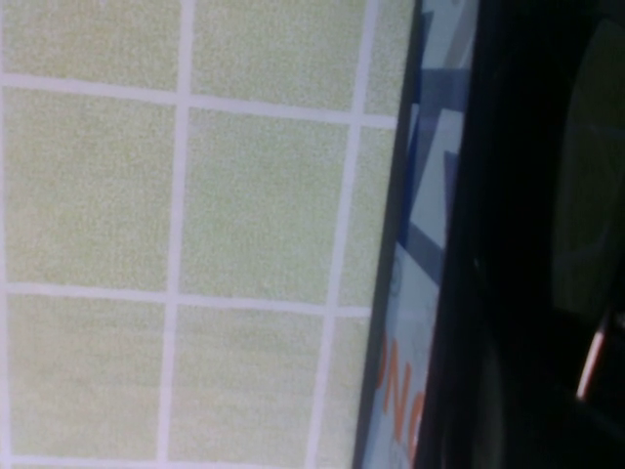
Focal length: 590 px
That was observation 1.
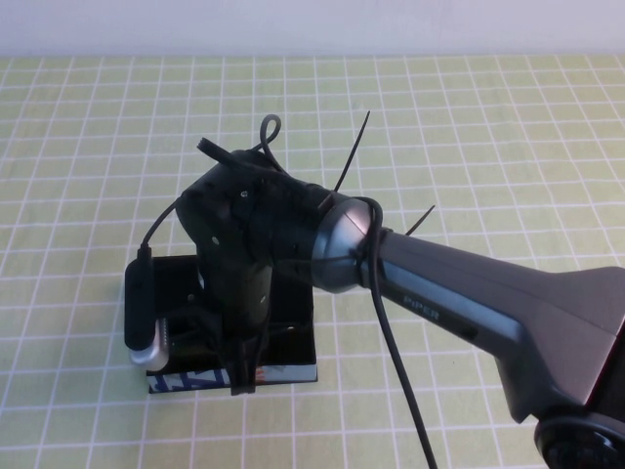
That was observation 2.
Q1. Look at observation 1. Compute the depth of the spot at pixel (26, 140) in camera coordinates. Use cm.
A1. 13.6

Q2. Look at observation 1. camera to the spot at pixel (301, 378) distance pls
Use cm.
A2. 15.9

